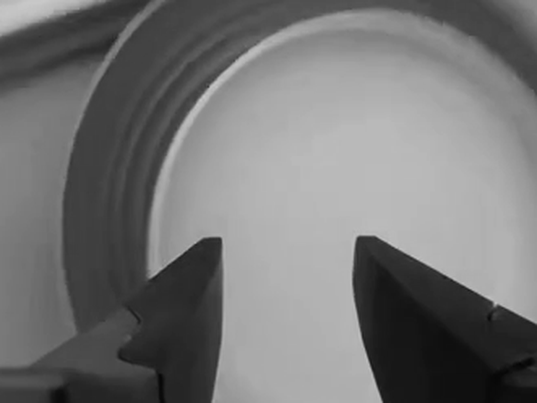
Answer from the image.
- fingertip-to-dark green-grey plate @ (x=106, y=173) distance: 108 mm
